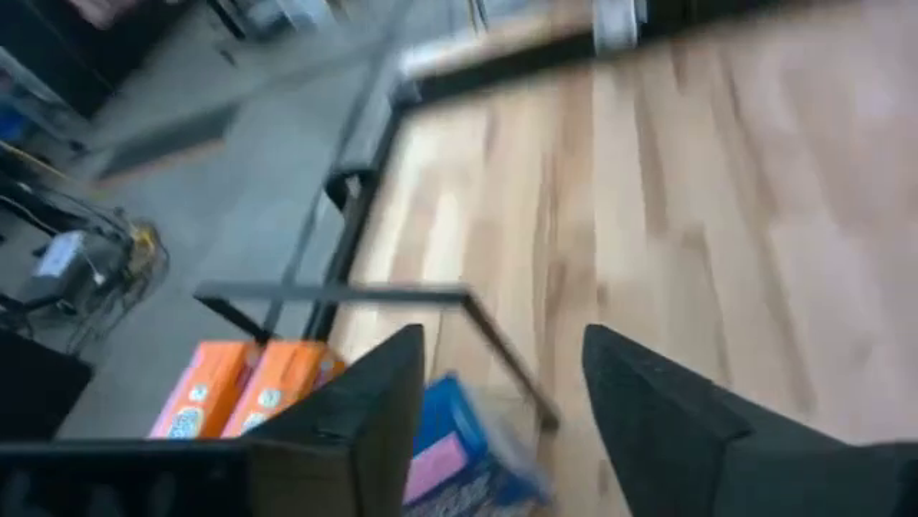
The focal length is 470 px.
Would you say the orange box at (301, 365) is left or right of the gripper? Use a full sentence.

From the hand's current position, the orange box at (301, 365) is to the left.

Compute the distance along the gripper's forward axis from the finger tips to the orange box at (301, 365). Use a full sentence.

Moving straight along its axis, the tool tip reaches the level of the orange box at (301, 365) after 0.113 m.

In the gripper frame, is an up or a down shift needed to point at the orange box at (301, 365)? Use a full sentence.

In the end effector's frame, pointing straight at the orange box at (301, 365) requires the gripper to move down.

